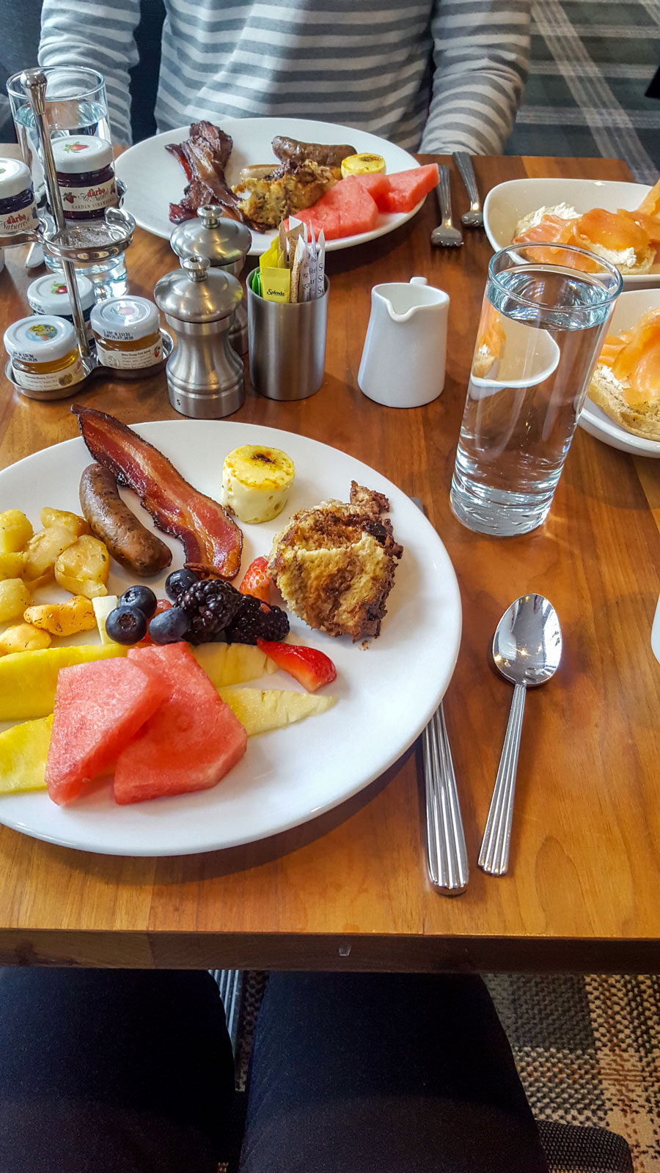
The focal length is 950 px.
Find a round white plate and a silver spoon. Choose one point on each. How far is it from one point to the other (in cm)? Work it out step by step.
Round white plate: pixel (248, 149), depth ≈ 87.1 cm
Silver spoon: pixel (524, 670), depth ≈ 49.0 cm
Gap across the image ≈ 47.9 cm
Depth gap = 87.1 − 49.0 = 38.1 cm
Total distance = √(gap across the image² + depth gap²) = √(47.9² + 38.1²) = 61.2 cm
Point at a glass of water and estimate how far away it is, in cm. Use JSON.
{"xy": [529, 383], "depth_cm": 51.7}
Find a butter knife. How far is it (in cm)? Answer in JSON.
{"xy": [441, 807], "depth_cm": 43.3}
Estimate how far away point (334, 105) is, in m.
0.996
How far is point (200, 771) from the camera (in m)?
0.417
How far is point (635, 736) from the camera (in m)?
0.473
